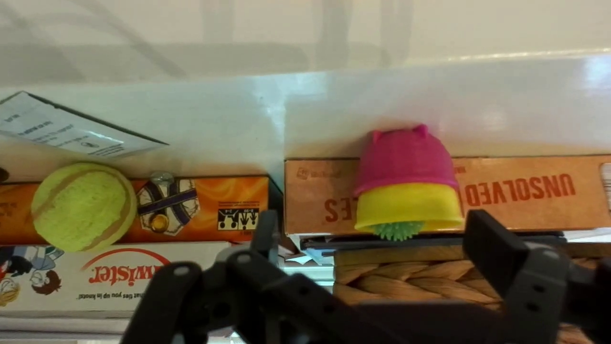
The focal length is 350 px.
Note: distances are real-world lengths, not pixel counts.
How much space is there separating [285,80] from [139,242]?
0.652 ft

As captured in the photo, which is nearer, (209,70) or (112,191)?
(209,70)

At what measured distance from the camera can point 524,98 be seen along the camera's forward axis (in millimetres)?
170

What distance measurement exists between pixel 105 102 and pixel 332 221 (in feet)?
0.494

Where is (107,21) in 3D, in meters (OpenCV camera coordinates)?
(-0.092, -0.070, 0.160)

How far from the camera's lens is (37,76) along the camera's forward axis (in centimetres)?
15.7

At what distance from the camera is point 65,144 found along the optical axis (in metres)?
0.212

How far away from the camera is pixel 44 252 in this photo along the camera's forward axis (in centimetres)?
27.6

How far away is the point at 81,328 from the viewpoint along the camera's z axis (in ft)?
0.845

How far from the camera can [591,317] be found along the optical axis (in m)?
0.112

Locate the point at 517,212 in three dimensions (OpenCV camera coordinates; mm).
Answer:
(142, 26, 238)

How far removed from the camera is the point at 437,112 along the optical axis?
183 mm

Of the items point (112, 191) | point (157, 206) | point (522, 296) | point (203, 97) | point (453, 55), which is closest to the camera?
point (522, 296)

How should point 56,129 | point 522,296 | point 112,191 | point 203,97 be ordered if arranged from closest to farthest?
1. point 522,296
2. point 203,97
3. point 56,129
4. point 112,191

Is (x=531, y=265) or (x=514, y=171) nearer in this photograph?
(x=531, y=265)

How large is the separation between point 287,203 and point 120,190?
11.8 centimetres

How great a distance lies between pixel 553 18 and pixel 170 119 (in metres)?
0.183

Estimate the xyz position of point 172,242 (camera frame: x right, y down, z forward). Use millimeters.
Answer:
(-106, 53, 272)

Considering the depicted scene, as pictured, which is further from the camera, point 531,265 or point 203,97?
point 203,97

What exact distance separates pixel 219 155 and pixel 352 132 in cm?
9.6

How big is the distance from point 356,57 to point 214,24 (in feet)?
0.212

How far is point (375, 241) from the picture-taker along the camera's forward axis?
24.1cm

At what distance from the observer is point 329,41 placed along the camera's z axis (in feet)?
0.489
